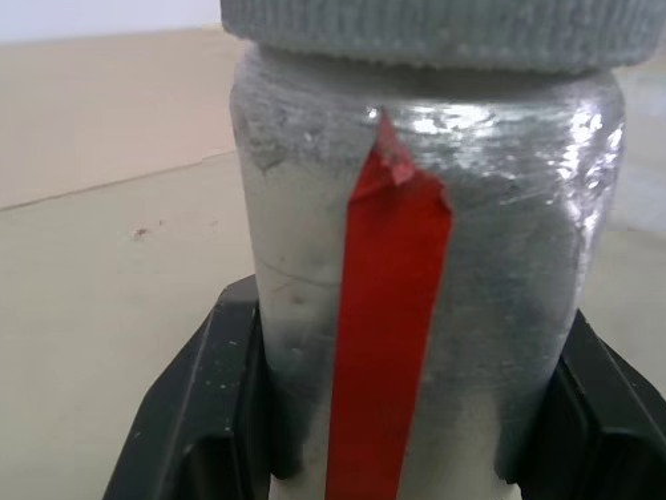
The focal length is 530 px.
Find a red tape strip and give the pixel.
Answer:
(382, 334)

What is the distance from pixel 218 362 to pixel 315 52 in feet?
0.127

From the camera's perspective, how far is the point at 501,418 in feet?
0.209

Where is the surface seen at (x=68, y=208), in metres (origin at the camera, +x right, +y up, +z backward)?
(-0.122, 0.019, -0.239)

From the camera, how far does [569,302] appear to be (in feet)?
0.204

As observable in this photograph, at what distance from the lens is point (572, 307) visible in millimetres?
63

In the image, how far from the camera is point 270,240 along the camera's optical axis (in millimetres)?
60

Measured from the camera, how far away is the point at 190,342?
0.070 meters

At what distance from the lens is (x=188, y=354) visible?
0.223ft

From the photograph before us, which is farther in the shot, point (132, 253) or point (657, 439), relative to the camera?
point (132, 253)

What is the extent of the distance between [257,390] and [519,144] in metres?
0.042

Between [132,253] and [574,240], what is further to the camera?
[132,253]

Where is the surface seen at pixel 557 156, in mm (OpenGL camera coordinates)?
(24, 10, -55)

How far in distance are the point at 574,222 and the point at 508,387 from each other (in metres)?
0.021

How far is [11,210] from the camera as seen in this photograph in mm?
234

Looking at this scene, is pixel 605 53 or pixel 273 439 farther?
pixel 273 439

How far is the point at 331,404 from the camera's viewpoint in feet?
0.201

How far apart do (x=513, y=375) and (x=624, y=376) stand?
16 millimetres
